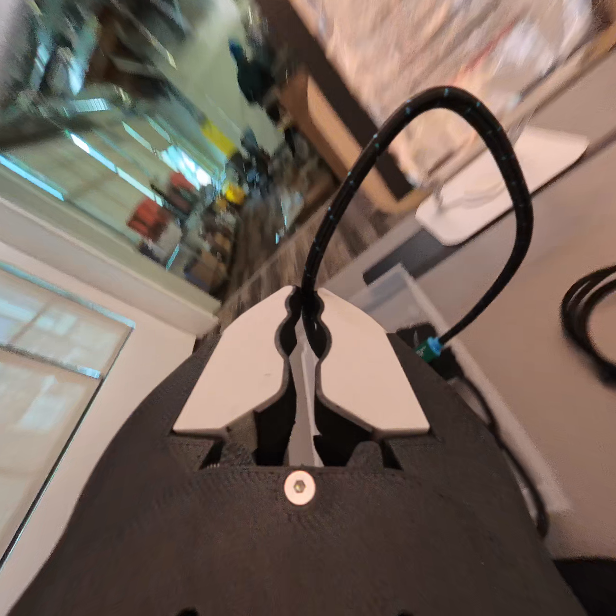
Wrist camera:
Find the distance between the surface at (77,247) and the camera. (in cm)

That's 253.8 cm.

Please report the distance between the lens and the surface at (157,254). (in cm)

Depth: 324.4 cm.

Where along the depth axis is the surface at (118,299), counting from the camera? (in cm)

Roughly 293.6 cm from the viewpoint.

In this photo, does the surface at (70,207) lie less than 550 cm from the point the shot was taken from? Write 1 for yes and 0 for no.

1

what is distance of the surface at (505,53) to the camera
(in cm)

31.7 cm, roughly.

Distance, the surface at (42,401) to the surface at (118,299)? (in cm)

They're about 124.7 cm apart.

